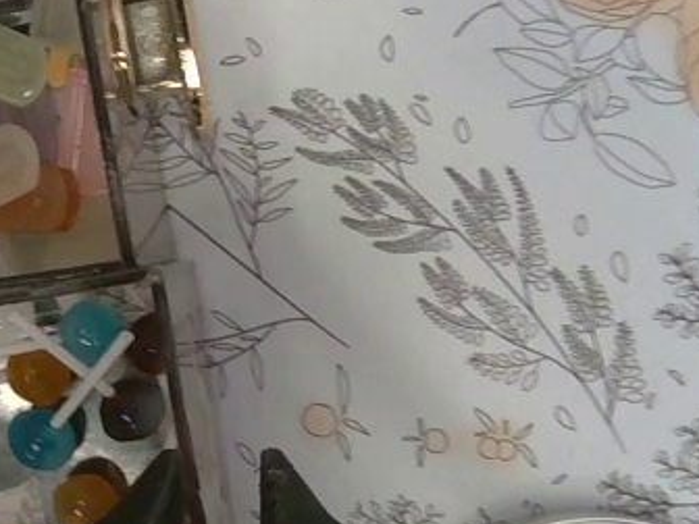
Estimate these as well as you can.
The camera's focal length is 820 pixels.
Determine the left-right offset of the brass latch from the fingertips. Tell me briefly. -> Estimate: 13 mm left.
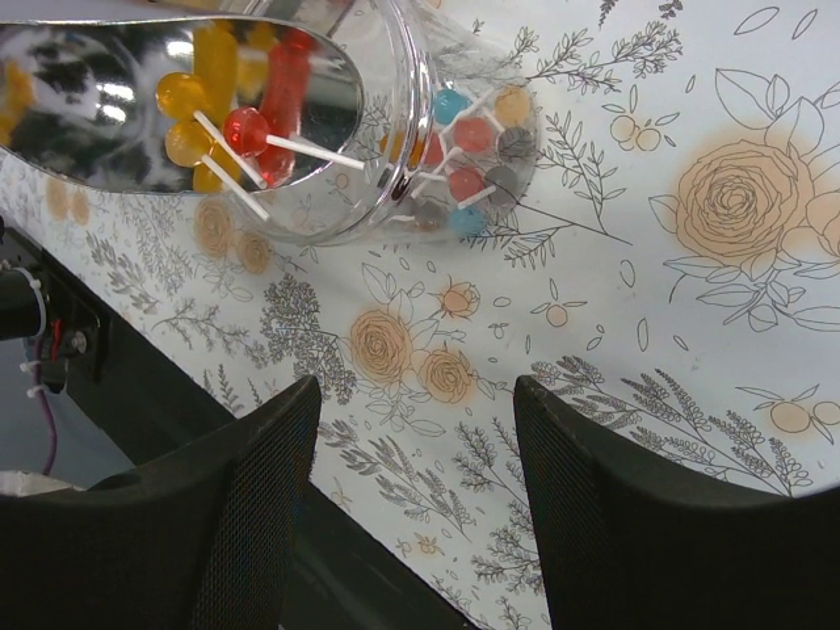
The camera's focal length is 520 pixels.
Determine the left-right offset of the scoop at pixel 92,127 from the fingertips. Tell me briefly. -> Estimate: 95 mm left.
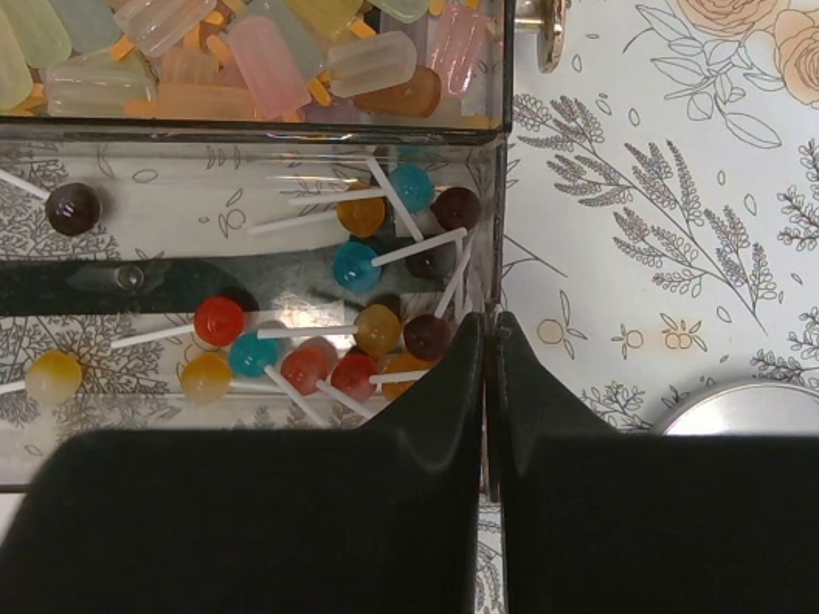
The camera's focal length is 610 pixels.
Determine the left-right offset of the red lollipop at pixel 219,320 from the fingertips. Tell me briefly. -> Estimate: 82 mm left.
